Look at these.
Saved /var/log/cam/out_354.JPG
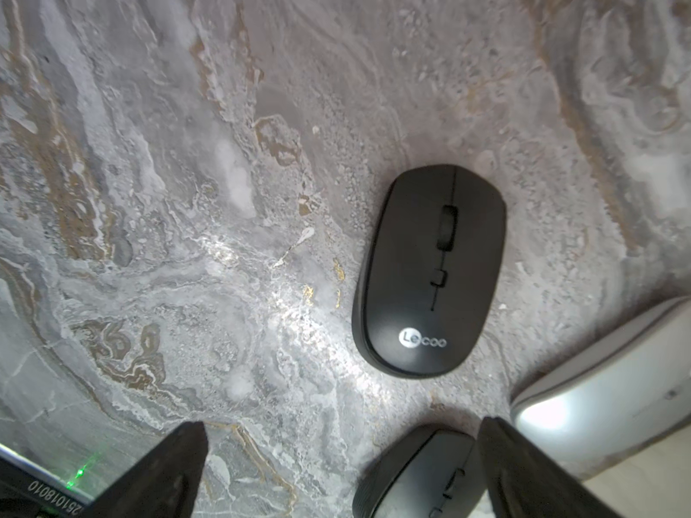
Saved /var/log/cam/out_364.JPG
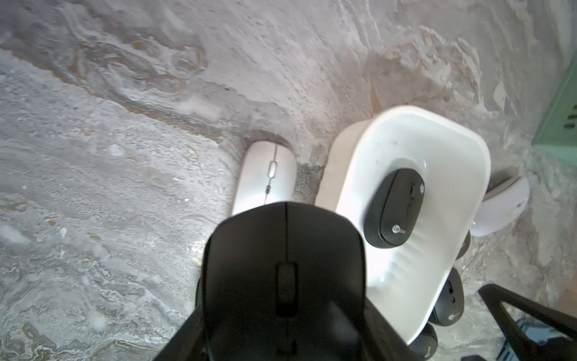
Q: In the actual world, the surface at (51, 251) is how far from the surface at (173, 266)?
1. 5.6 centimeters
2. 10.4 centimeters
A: 2
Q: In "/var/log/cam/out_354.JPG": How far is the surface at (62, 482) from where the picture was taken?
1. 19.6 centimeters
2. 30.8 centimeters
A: 1
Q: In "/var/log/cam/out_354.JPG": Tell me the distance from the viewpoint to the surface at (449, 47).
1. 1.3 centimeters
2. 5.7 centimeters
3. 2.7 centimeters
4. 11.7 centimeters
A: 4
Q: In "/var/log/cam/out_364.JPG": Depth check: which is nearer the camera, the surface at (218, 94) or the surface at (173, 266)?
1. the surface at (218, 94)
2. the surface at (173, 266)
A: 1
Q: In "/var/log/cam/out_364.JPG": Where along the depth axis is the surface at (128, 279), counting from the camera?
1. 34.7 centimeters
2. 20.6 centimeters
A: 2
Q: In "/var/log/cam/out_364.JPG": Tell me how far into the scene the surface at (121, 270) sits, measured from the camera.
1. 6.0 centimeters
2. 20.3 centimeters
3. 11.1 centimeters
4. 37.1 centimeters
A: 2
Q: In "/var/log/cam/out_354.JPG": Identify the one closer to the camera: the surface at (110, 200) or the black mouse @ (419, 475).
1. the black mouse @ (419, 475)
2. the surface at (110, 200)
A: 2
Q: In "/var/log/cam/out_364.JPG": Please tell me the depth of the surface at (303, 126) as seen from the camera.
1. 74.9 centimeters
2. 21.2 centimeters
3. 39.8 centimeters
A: 2
